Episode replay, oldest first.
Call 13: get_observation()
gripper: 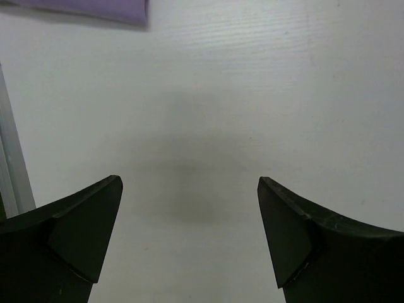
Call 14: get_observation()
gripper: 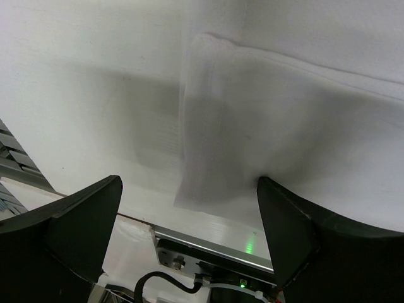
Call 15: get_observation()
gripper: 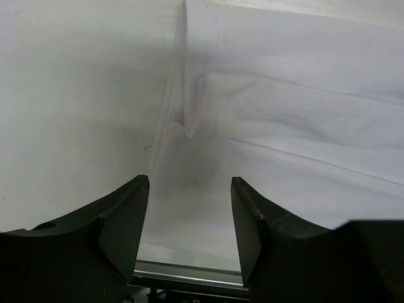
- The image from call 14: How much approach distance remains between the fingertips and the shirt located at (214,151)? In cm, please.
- 0.9 centimetres
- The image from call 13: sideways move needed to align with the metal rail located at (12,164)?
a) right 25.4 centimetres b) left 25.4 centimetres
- b)
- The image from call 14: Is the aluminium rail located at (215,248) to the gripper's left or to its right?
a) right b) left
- a)
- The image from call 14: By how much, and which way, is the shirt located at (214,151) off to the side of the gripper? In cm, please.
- right 1.5 centimetres
